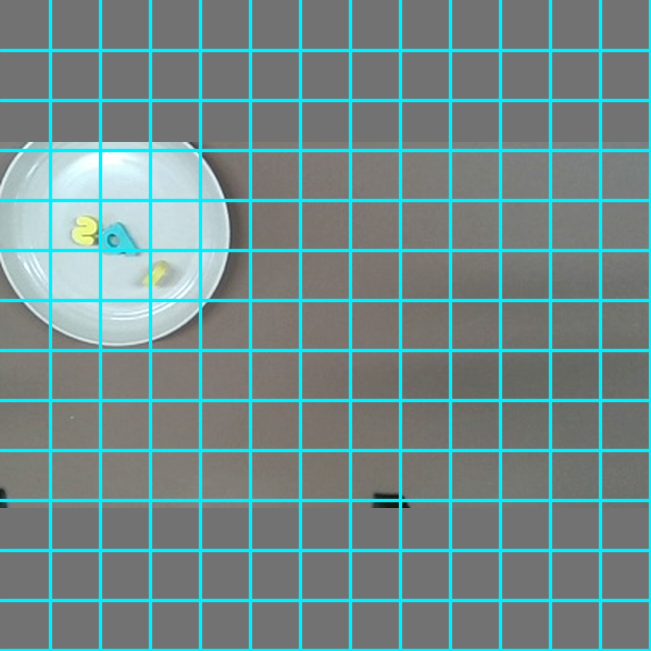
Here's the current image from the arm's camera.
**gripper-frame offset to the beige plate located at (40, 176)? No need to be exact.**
0.15 meters to the left, 0.11 meters up and 0.38 meters forward

